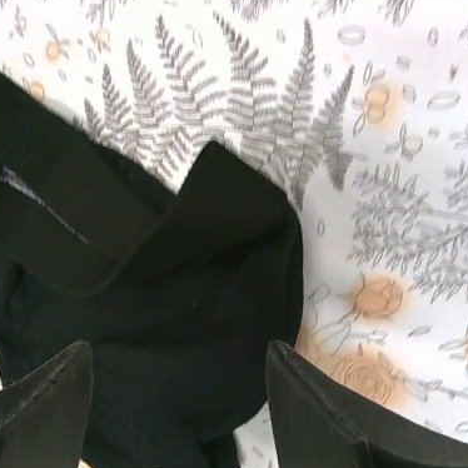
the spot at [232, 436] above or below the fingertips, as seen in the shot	Below.
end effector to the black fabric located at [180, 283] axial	8cm.
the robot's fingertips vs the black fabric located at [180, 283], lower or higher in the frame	Lower.
